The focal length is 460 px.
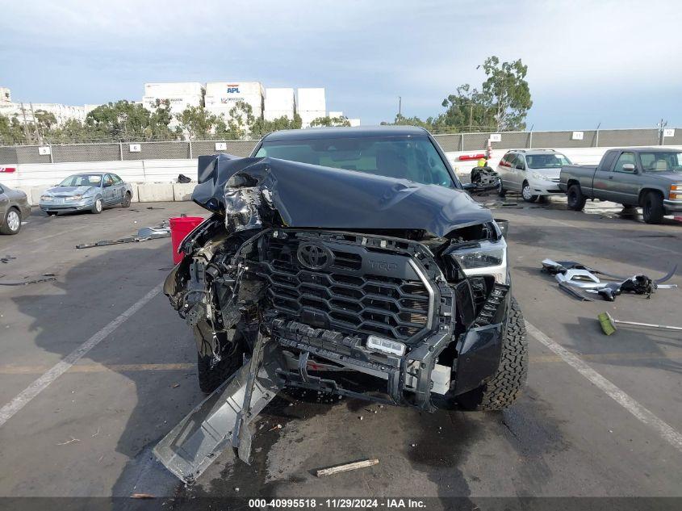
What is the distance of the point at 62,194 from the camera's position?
15.4m

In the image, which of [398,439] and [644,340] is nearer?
[398,439]

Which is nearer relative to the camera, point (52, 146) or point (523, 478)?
point (523, 478)

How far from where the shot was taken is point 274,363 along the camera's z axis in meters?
2.89

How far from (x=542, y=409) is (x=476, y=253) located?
5.38 feet

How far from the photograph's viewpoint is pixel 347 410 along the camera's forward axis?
3416 millimetres

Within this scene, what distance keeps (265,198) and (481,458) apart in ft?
6.77

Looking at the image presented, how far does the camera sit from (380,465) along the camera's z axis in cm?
282

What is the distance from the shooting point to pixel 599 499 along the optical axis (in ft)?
8.22

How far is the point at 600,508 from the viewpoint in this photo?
244 centimetres

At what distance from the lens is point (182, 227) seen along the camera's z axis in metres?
6.38

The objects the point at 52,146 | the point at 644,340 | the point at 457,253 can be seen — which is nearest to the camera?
the point at 457,253

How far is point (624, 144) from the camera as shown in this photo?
23844mm

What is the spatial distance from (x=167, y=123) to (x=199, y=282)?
58170 mm

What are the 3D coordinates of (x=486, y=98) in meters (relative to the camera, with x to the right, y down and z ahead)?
(14.07, -15.24, 44.94)

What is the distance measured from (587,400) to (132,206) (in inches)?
705

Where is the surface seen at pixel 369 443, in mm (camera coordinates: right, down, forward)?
(185, 1228, 3031)

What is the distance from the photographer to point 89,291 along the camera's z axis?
266 inches

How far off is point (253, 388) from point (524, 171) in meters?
15.2

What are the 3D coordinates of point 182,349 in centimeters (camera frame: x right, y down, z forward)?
(-158, 93, 461)

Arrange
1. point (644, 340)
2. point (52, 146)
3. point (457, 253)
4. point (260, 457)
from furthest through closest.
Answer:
point (52, 146) → point (644, 340) → point (260, 457) → point (457, 253)

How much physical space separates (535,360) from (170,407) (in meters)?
3.15
